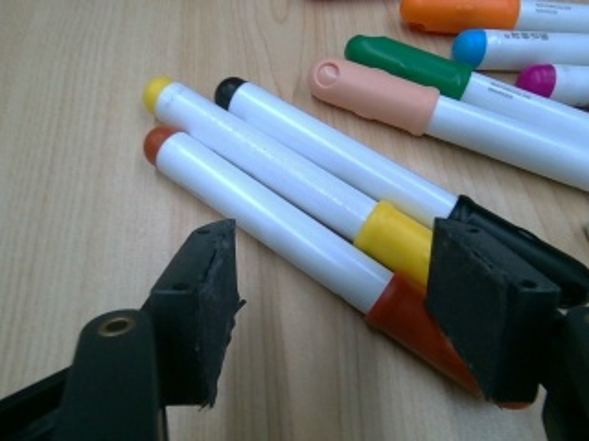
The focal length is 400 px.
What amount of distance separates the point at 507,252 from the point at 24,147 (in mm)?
153

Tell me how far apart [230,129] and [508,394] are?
104mm

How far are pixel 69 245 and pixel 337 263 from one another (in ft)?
0.28

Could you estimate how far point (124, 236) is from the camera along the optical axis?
0.13 m

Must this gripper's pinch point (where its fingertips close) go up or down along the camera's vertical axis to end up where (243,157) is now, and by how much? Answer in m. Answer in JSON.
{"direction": "up", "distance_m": 0.027}

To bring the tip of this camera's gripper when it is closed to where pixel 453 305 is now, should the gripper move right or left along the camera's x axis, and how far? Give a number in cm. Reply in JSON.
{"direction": "right", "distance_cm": 2.2}

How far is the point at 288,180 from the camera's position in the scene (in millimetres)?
125

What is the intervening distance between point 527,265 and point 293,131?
83 mm

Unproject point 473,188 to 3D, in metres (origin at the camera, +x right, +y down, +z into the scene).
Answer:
(0.064, -0.012, 0.142)

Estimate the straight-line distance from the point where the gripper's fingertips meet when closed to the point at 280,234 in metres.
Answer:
0.02

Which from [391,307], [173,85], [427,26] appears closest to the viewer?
[391,307]

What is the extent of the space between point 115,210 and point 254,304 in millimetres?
56

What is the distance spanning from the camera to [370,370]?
0.375ft

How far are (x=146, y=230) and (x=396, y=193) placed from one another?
3.16 inches

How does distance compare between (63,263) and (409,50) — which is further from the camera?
(409,50)

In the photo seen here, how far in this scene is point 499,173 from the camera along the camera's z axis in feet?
0.48

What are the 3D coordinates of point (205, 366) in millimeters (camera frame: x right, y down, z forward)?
(-15, 25, 69)

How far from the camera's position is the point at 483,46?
0.508 ft

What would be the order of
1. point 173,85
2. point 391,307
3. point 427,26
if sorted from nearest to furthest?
point 391,307 < point 173,85 < point 427,26

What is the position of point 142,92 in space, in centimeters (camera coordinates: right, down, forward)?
(-5.8, -4.9, 15.3)

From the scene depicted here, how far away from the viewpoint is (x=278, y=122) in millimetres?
133

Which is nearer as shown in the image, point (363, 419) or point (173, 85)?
point (363, 419)

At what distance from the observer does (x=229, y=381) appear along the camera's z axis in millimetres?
112

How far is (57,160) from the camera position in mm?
139

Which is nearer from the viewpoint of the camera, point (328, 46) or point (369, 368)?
point (369, 368)

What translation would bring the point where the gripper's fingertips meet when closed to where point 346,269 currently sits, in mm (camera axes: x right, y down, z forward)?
(5, 7, 1)

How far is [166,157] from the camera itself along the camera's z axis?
12.6cm
